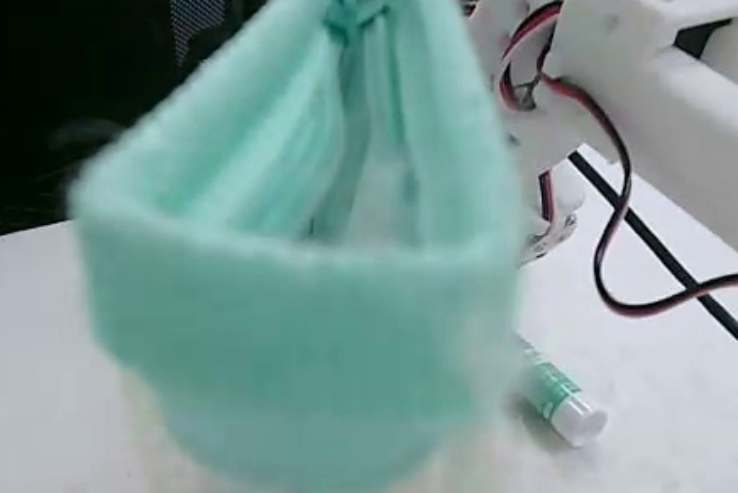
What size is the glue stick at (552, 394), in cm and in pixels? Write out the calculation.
Actual span ≈ 4.3 cm
Edge pixels: (522, 366), (596, 435)
Span in the image = √((596 − 522)² + (435 − 366)²) = 101 px
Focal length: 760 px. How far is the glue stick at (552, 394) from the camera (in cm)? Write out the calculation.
Depth = focal length × actual span / span in the image = 760 × 4.3 / 101 = 32.4 cm
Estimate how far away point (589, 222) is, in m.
0.469
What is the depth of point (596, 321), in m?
0.394
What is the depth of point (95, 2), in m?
0.551
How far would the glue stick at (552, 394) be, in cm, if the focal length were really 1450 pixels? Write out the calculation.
Depth = focal length × actual span / span in the image = 1450 × 4.3 / 101 = 61.7 cm
